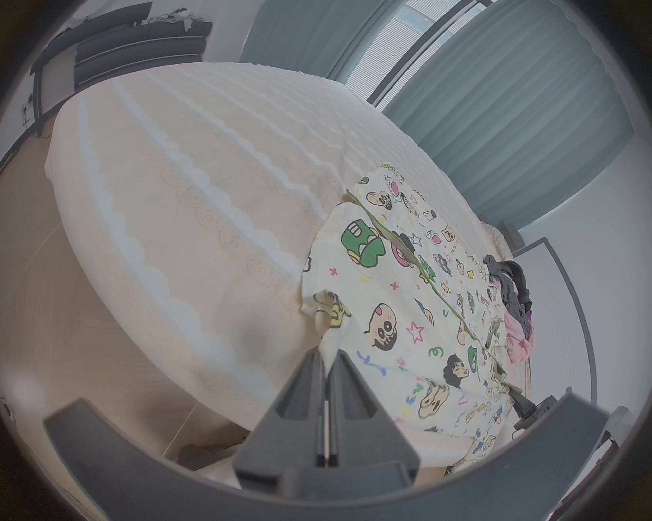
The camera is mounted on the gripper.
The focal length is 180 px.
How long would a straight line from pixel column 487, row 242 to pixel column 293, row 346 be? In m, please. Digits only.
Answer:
1.204
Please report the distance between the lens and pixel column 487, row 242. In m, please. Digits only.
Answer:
0.801
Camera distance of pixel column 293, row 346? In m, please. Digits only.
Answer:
0.108
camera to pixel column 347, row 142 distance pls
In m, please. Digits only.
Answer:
0.321
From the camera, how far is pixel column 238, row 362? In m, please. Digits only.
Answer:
0.092
